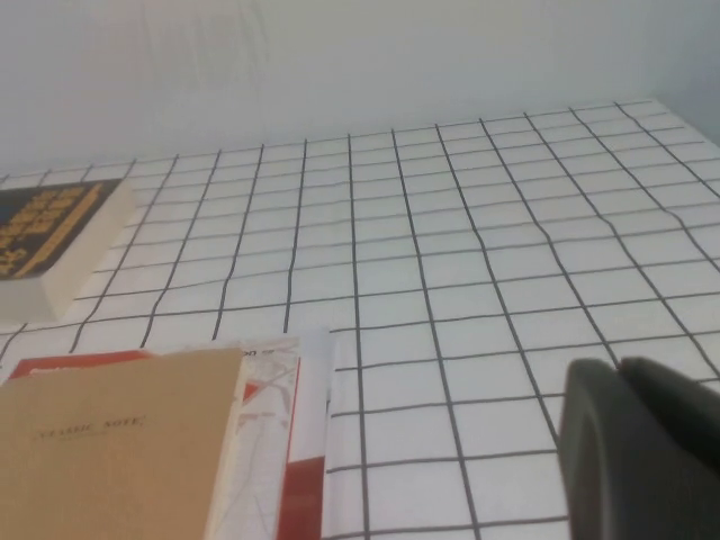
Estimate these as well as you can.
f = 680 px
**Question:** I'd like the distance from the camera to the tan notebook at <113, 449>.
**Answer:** 31.9 centimetres

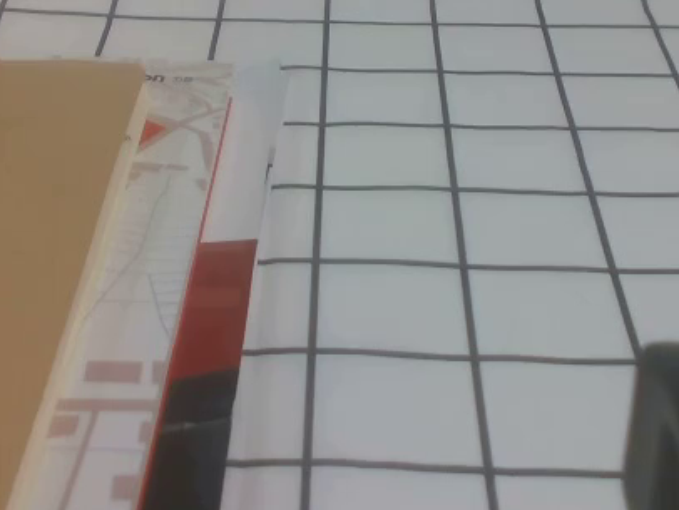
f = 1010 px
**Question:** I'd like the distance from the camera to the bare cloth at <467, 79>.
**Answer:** 39.6 centimetres

